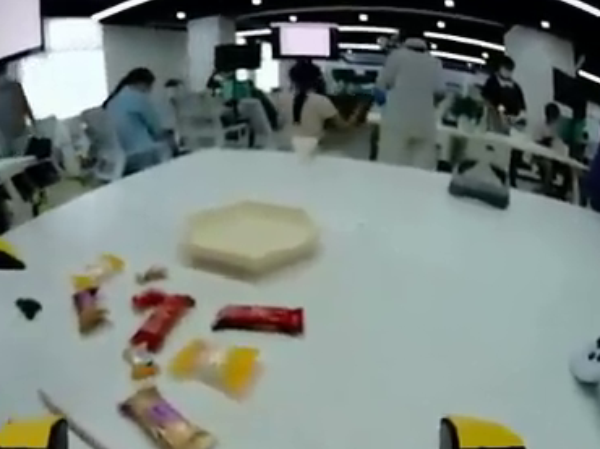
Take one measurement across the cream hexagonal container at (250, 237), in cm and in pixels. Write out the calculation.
True size ~ 19.5 cm
Opposite edges: (184, 239), (318, 239)
Size in pixels = 318 - 184 = 134 px
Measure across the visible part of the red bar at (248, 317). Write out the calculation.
True size ~ 9.1 cm
Opposite edges: (217, 315), (304, 322)
Size in pixels = sqrt((304 - 217)**2 + (322 - 315)**2) = 87 px
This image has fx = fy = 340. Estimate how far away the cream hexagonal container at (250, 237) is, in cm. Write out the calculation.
Distance = focal length * true size / size in pixels = 340 * 19.5 / 134 = 49.5 cm
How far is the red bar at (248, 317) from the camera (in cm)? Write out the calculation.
Distance = focal length * true size / size in pixels = 340 * 9.1 / 87 = 35.6 cm
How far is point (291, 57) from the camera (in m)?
2.63
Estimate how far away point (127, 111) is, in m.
1.95
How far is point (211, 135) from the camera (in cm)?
253.8
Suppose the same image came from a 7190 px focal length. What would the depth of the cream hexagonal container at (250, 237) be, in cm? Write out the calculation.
Distance = focal length * true size / size in pixels = 7190 * 19.5 / 134 = 1046.3 cm
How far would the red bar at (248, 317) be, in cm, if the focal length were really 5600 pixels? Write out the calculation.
Distance = focal length * true size / size in pixels = 5600 * 9.1 / 87 = 585.7 cm
